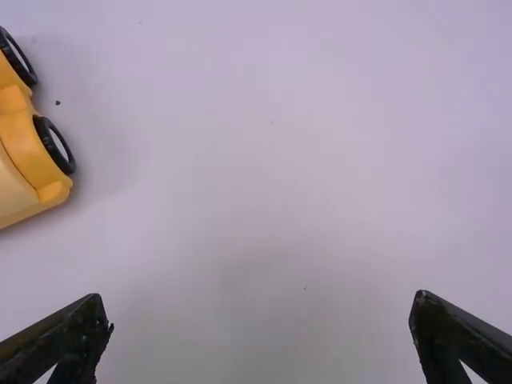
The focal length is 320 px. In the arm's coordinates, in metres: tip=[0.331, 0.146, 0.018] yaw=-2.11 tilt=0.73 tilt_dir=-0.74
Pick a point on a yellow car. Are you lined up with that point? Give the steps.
Yellow car: at (38, 164)
Where the gripper would land if lowered straight down: (238, 299)
Error right in the image ≈ -0.082 m
Error up in the image ≈ 0.052 m
Image right, in the arm's axes = (cos(yaw), sin(yaw)) = (cos(-2.11), sin(-2.11)) = (-0.513, -0.858)
Image up, in the arm's axes = (-sin(yaw), cos(yaw)) = (0.858, -0.513)
Move = error right × image right + error up × image up = -0.082 × (-0.513, -0.858) + 0.052 × (0.858, -0.513) = (0.087, 0.044) m
New position = tip + move = (0.331, 0.146) + (0.087, 0.044) = (0.418, 0.190) m
Length of the move = √(0.087² + 0.044²) = 0.097 m
Lined up (within 0.02 m)? 0.097 ≥ 0.02, so no
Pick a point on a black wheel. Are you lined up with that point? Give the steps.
Black wheel: at (56, 146)
Where the gripper would land if lowered straight down: (238, 299)
Error right in the image ≈ -0.079 m
Error up in the image ≈ 0.062 m
Image right, in the arm's axes = (cos(yaw), sin(yaw)) = (cos(-2.11), sin(-2.11)) = (-0.513, -0.858)
Image up, in the arm's axes = (-sin(yaw), cos(yaw)) = (0.858, -0.513)
Move = error right × image right + error up × image up = -0.079 × (-0.513, -0.858) + 0.062 × (0.858, -0.513) = (0.094, 0.036) m
New position = tip + move = (0.331, 0.146) + (0.094, 0.036) = (0.425, 0.182) m
Length of the move = √(0.094² + 0.036²) = 0.101 m
Lined up (within 0.02 m)? 0.101 ≥ 0.02, so no
